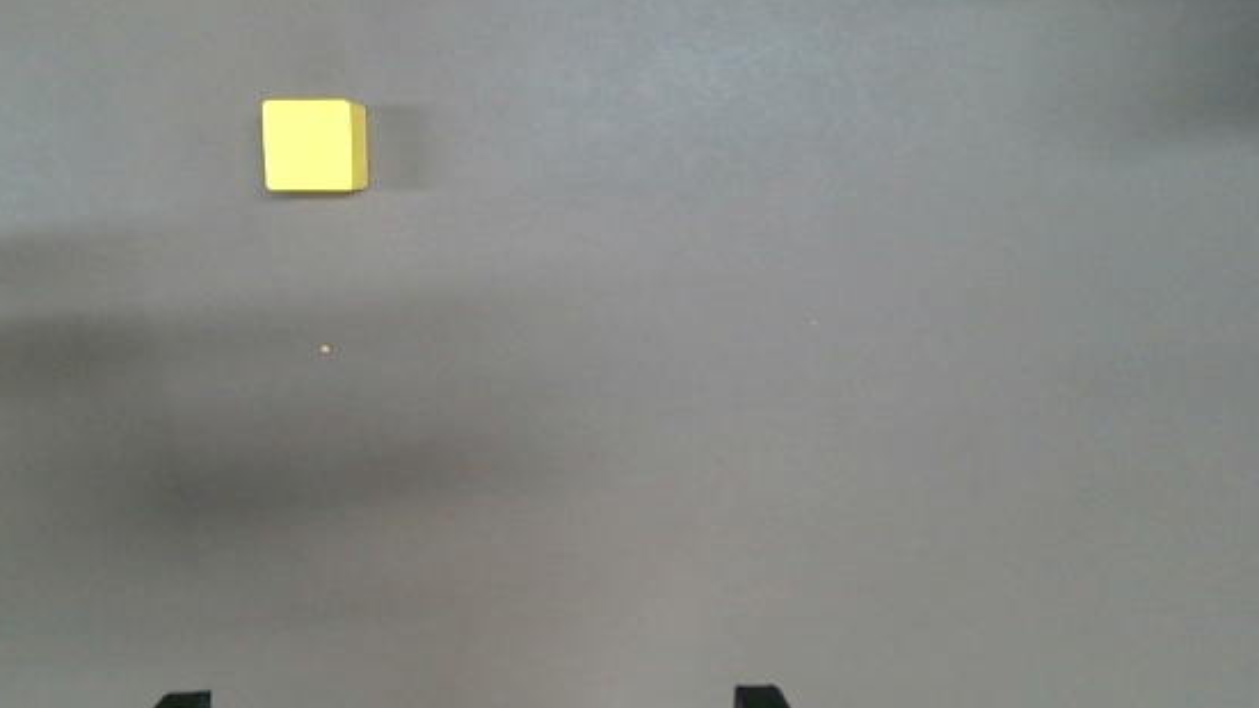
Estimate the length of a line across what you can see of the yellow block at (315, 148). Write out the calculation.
Actual span ≈ 5.1 cm
Edges: (315, 99), (315, 192)
Apparent span = 192 - 99 = 93 px
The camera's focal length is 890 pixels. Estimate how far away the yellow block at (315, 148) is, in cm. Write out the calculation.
Distance = focal length · actual span / apparent span = 890 · 5.1 / 93 = 48.8 cm
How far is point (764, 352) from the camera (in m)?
0.567
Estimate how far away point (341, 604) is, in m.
0.613
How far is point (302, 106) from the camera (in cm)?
48.5
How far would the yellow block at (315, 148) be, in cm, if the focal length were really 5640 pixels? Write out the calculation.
Distance = focal length · actual span / apparent span = 5640 · 5.1 / 93 = 309.3 cm
